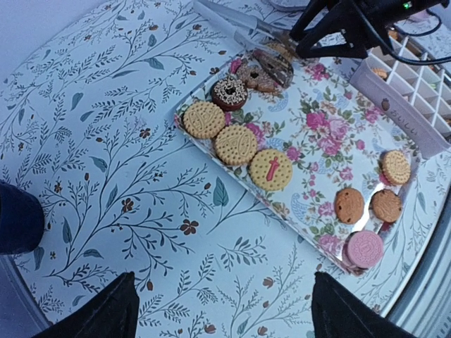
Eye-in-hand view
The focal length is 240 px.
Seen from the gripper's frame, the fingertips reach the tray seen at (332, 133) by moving 139 mm right, 3 mm up and 213 mm forward.
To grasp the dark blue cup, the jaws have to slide left.
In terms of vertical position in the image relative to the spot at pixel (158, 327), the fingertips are further up.
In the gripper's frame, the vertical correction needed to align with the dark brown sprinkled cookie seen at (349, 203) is 61 mm down.
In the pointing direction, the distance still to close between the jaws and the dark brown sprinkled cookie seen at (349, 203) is 147 mm.
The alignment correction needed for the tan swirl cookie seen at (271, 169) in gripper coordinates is 52 mm right and 29 mm down.
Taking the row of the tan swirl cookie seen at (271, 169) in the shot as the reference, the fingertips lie below it.
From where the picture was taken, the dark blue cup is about 201 mm away.
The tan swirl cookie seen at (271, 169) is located 183 mm from the end effector's fingertips.
